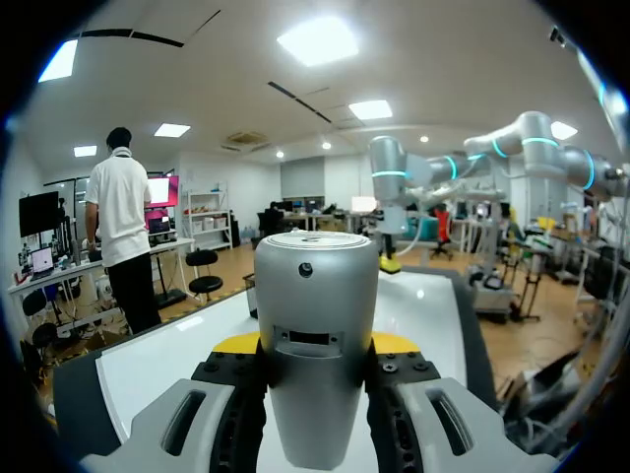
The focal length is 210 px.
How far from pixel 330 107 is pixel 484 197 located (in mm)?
2617

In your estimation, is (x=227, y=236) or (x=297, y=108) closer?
(x=297, y=108)

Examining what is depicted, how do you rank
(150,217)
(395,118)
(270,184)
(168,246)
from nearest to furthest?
(168,246), (150,217), (395,118), (270,184)

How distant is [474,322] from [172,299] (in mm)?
2689

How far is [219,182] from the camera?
4.773 m

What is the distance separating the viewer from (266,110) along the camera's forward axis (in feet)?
9.128

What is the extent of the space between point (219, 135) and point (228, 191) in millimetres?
1821

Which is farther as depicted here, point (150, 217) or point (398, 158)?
point (150, 217)

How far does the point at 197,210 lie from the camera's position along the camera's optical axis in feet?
14.003

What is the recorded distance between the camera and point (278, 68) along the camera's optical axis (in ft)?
5.585

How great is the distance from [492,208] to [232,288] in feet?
10.702

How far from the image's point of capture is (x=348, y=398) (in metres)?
0.076

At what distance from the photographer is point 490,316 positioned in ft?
4.943

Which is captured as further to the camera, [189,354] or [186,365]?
[189,354]

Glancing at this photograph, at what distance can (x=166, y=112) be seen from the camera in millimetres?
2039

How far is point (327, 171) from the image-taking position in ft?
18.132

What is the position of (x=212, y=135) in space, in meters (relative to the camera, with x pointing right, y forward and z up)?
(-2.187, 3.405, 2.196)

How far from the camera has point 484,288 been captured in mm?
1481

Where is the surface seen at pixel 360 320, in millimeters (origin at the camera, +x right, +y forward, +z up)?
(15, 74, -29)

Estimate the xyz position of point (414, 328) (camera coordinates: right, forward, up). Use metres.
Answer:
(0.203, 0.388, -0.181)

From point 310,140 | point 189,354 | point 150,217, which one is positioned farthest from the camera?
point 310,140

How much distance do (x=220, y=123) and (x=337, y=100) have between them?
6.752 feet

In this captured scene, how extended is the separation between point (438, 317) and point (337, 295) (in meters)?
0.467
